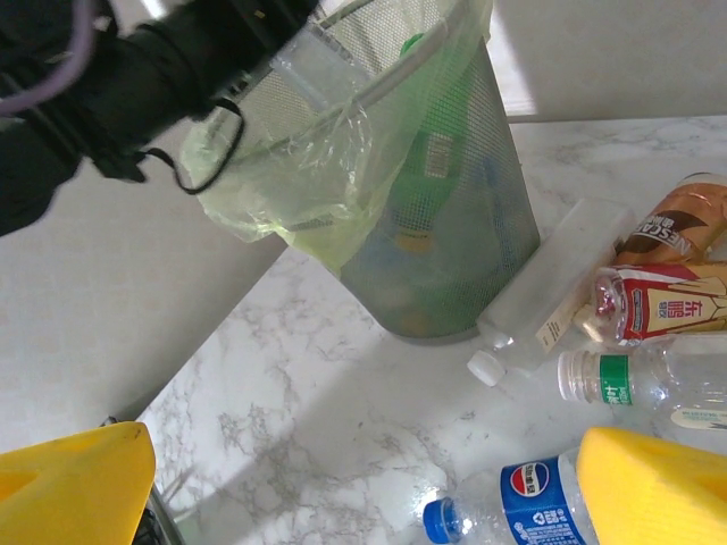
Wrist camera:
Input: Which half of the photo would a careless crop have to discard to lose the printed label at x=531, y=488, left or right?
Output: right
Input: If you cropped rows off the top of the photo one at a time, which of the green bottle at x=427, y=178 or the printed label at x=531, y=488 would disappear first?
Output: the green bottle
Input: On which side should I place a label so it stays clear of the printed label at x=531, y=488, left or right?
Output: left
